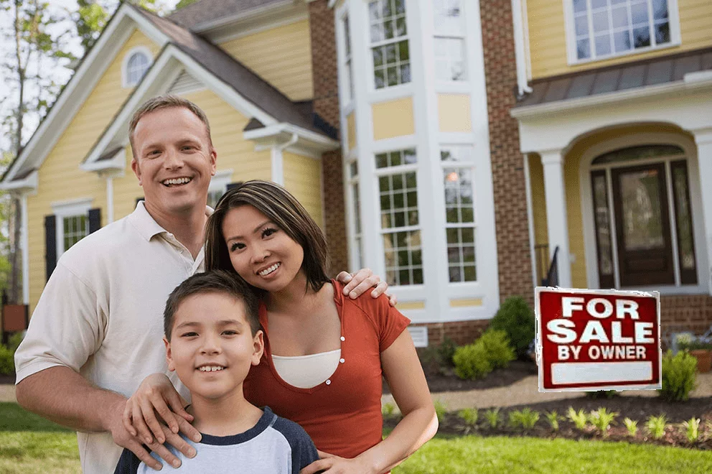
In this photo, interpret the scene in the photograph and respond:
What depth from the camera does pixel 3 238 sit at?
2761cm

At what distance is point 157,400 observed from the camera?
1.71 m

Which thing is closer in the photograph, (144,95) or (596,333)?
(596,333)

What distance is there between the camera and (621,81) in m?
10.4

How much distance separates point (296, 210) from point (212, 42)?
1363 cm

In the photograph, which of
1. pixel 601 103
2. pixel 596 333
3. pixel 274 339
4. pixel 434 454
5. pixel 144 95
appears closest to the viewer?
pixel 274 339

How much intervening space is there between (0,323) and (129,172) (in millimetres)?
5071

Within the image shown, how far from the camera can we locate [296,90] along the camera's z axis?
13.4 metres

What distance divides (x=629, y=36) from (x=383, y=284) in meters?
10.6

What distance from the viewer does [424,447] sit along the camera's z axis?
5566mm

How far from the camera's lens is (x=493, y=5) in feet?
37.0

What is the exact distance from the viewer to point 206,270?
81.4 inches

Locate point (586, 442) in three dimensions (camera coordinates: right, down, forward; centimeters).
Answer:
(202, 180, 559)

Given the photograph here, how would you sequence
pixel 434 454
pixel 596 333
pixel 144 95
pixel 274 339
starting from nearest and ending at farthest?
pixel 274 339 → pixel 596 333 → pixel 434 454 → pixel 144 95

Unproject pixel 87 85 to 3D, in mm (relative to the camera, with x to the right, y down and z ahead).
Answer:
(-5892, -3327, 13969)

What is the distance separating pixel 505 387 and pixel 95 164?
868 centimetres

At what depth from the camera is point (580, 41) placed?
37.1ft

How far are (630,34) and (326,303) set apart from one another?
10810 mm

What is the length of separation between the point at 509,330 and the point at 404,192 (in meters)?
2.97

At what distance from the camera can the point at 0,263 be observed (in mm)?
26625

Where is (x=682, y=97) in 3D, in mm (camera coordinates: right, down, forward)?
(5042, -2153, 9828)

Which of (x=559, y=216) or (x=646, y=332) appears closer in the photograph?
(x=646, y=332)
